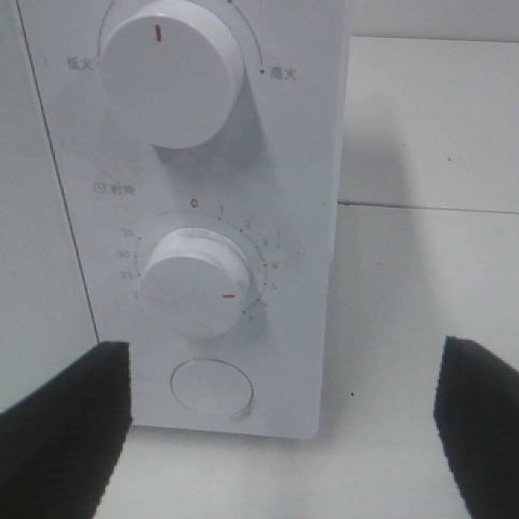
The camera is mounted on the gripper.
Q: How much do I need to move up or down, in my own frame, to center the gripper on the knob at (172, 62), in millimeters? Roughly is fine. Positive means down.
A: -64
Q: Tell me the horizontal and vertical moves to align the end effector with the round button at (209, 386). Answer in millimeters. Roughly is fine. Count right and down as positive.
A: (-31, 71)
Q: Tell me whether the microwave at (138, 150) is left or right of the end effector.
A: left
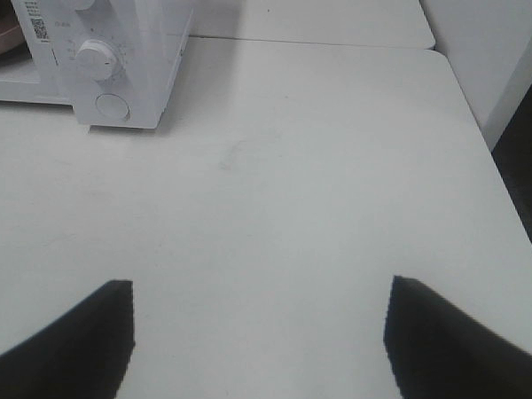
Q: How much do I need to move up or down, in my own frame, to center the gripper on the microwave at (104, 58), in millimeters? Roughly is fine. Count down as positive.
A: -42
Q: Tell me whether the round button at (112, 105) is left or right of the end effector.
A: left
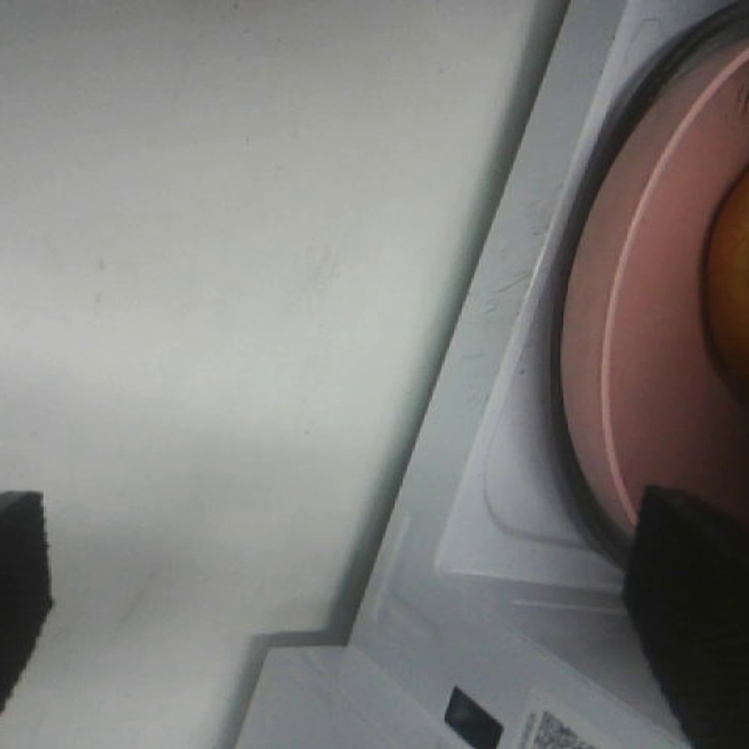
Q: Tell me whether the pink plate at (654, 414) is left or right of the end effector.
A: right
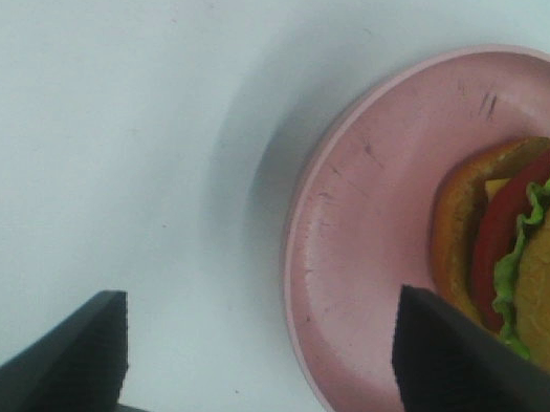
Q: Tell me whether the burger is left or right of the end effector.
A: right
